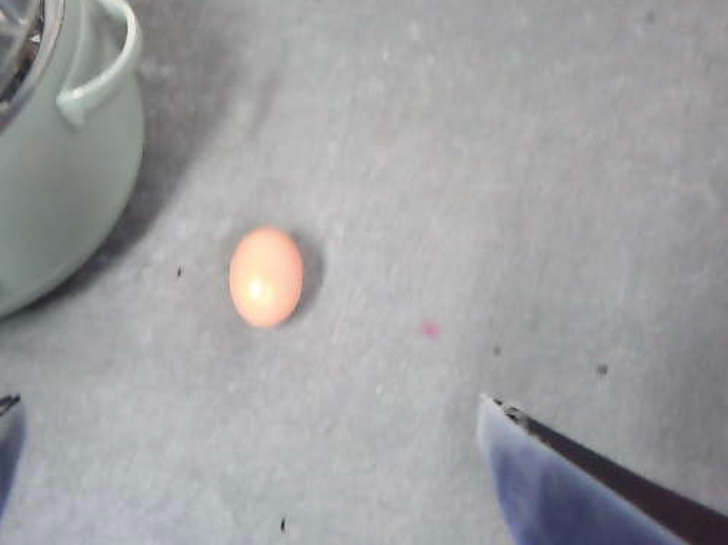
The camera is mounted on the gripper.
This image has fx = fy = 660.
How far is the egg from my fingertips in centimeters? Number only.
23.6

